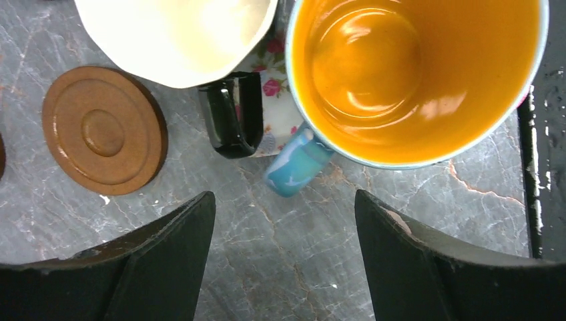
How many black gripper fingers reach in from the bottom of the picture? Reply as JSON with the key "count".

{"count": 2}

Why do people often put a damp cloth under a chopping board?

It stops the board from sliding around while they cut.

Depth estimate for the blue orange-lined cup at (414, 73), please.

Approximately 19.2 centimeters

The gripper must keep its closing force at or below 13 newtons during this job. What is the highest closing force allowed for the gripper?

13 newtons

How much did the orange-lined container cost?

Can't tell from the photo.

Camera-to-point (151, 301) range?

Approximately 7.9 centimeters

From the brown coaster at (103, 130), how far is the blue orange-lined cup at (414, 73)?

Approximately 24.9 centimeters

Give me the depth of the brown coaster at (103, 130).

Approximately 24.4 centimeters

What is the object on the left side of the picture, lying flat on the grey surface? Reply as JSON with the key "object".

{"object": "round brown disc with a recessed centre"}

